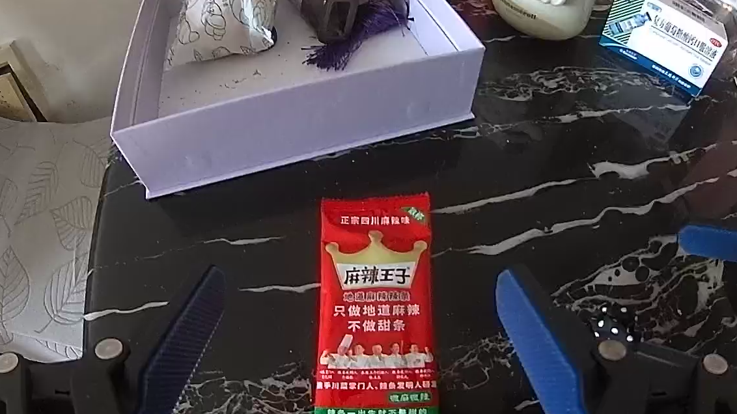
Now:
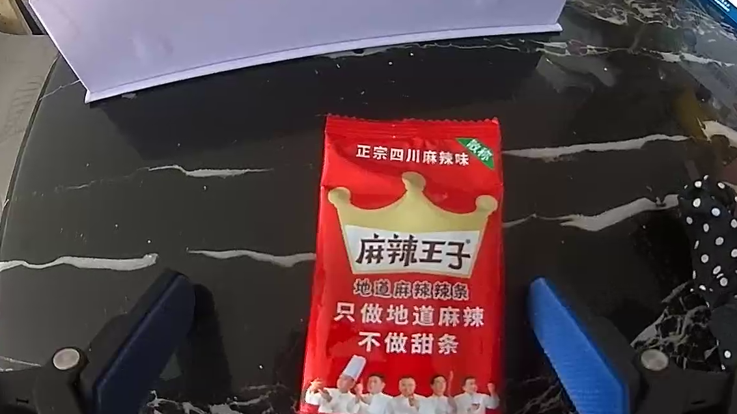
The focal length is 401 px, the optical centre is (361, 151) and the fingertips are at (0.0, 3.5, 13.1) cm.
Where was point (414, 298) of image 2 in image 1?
[378, 300]
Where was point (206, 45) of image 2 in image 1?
[232, 159]
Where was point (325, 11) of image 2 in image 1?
[307, 133]
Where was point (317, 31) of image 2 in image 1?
[303, 145]
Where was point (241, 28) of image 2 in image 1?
[255, 148]
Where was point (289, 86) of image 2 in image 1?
[288, 181]
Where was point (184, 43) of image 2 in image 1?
[219, 158]
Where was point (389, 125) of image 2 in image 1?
[360, 202]
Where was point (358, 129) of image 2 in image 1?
[341, 207]
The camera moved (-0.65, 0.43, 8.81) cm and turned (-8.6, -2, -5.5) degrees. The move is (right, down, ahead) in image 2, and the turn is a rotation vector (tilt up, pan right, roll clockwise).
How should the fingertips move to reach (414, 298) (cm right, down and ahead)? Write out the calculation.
In image 1: (378, 300)
Lens distortion: too large to triangulate
Depth by eye: about 10.3 cm
Right of the camera: about 1.4 cm
Down from the camera: about 4.0 cm
From the fingertips = (right, down, depth) - fingertips = (1.4, 4.0, 10.3) - (0.0, 3.5, 13.1) = (1.4, 0.5, -2.8) cm
Between the fingers? maybe
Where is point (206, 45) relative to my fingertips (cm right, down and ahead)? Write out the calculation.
In image 1: (232, 159)
Lens distortion: too large to triangulate
Depth by eye: about 14.5 cm
Right of the camera: about -6.1 cm
Down from the camera: about -4.2 cm
From the fingertips = (right, down, depth) - fingertips = (-6.1, -4.2, 14.5) - (0.0, 3.5, 13.1) = (-6.1, -7.7, 1.4) cm
Between the fingers? no
